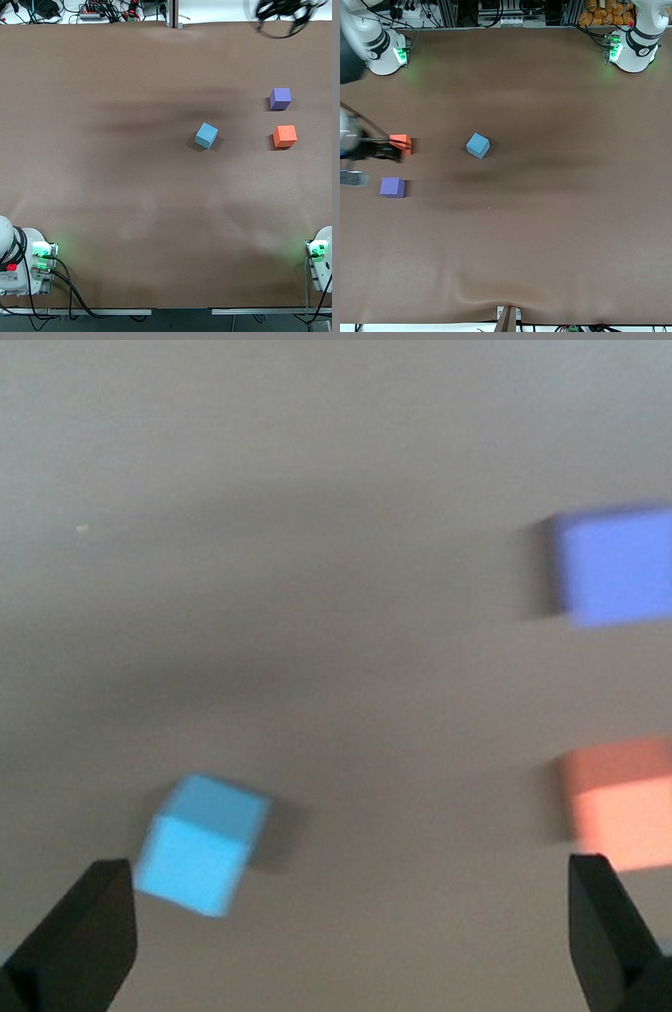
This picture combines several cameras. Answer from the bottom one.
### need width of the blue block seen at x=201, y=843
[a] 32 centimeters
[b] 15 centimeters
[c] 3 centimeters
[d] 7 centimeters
d

